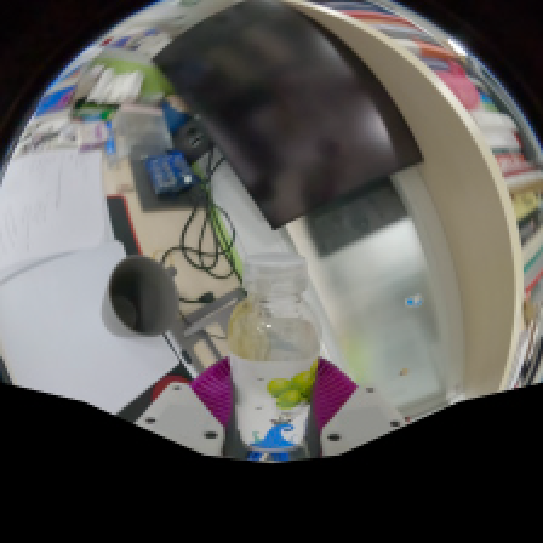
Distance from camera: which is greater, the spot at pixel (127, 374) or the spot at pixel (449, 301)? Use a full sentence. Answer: Ranking the spot at pixel (127, 374) and the spot at pixel (449, 301) by depth, the farther comes out as the spot at pixel (449, 301).
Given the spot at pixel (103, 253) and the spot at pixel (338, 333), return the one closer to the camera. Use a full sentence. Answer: Comparing the spot at pixel (103, 253) with the spot at pixel (338, 333), the nearer to the camera is the spot at pixel (103, 253).
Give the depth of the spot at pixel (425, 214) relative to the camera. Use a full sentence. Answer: Looking through the camera, the spot at pixel (425, 214) is about 33.0 centimetres away.
